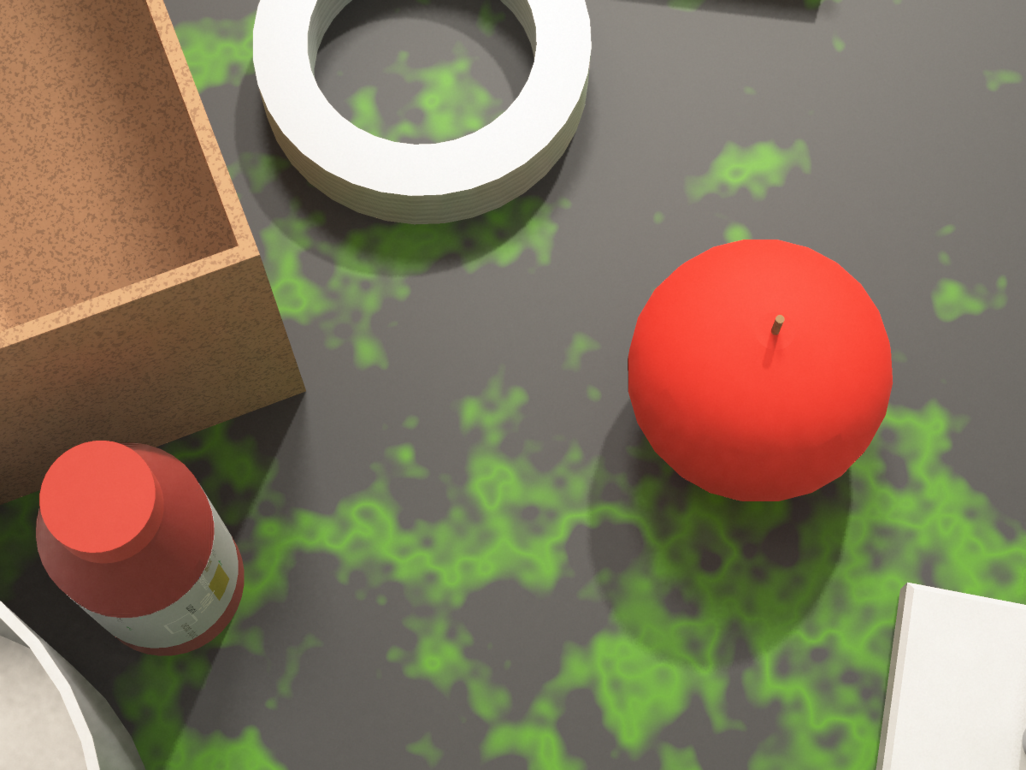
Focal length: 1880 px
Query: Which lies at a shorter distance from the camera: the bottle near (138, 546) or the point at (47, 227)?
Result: Closer: the bottle near (138, 546)
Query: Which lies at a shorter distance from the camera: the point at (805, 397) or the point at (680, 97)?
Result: Closer: the point at (805, 397)
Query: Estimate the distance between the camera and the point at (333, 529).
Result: I'd say 596 mm.
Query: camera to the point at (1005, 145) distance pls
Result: The point at (1005, 145) sits about 637 mm away.
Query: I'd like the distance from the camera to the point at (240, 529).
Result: It's roughly 596 mm from the lens.
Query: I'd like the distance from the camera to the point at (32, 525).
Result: 596 mm or so.
